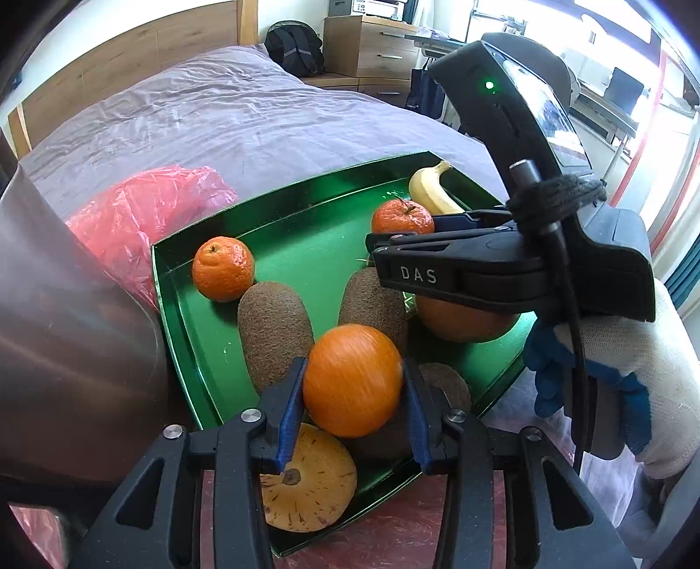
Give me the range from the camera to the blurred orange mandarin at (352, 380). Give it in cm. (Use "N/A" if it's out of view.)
8.4
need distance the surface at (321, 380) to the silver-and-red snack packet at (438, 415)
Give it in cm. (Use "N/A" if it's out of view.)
N/A
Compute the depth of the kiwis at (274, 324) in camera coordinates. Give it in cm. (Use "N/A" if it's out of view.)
13.6
